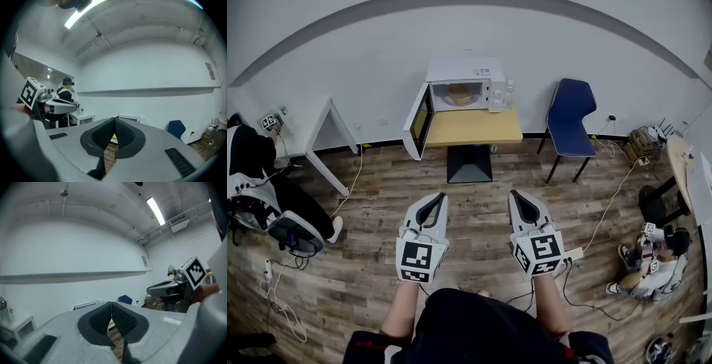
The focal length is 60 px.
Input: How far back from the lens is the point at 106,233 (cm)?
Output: 161 cm
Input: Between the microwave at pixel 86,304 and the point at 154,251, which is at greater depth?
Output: the point at 154,251
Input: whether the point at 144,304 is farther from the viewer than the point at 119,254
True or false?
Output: true
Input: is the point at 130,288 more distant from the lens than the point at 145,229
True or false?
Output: false
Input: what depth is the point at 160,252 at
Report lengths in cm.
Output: 260 cm
